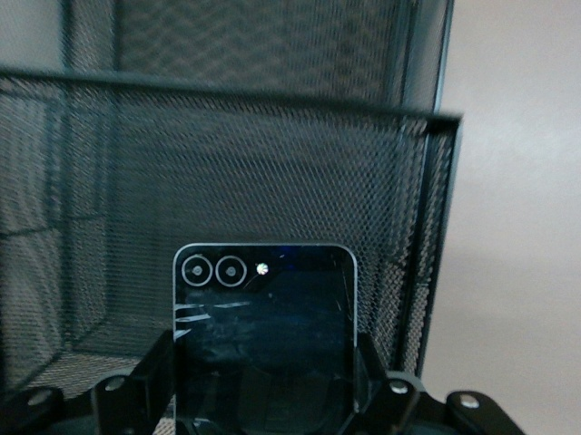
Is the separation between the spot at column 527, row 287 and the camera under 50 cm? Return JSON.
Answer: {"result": true}
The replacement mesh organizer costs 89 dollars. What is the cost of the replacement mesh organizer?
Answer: 89 dollars
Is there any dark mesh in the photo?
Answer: yes, there is
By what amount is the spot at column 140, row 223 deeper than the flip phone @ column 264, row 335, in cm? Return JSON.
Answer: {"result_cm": 17.5}
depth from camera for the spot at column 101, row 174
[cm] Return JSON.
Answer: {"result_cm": 29.9}
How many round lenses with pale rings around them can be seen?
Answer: There are two ringed lenses.
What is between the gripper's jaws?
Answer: a small black phone
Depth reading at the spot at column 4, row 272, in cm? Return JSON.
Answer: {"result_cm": 20.0}
